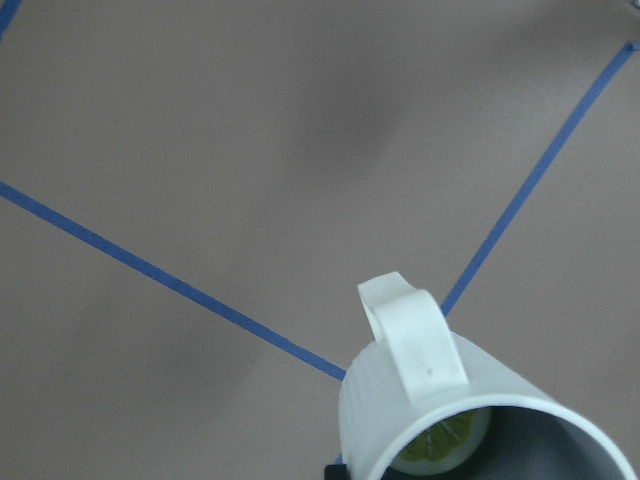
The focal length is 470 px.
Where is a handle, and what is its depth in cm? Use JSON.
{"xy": [405, 317], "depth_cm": 15.4}
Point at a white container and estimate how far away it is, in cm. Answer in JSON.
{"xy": [421, 375], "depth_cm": 14.9}
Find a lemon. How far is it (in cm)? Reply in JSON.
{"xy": [443, 447], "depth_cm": 20.4}
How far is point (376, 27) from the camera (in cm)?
34.4
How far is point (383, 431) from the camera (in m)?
0.142
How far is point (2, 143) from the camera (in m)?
0.334
